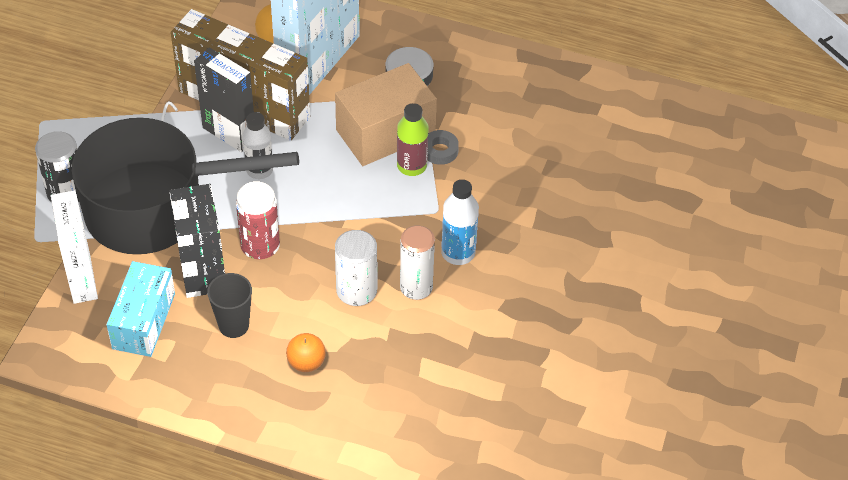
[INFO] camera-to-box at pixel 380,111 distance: 280 cm
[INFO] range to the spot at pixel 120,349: 261 cm
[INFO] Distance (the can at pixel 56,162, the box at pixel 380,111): 54 cm
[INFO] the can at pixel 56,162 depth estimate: 269 cm
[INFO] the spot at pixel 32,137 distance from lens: 382 cm
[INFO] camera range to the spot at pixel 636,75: 299 cm
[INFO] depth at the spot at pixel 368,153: 283 cm
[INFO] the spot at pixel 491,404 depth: 256 cm
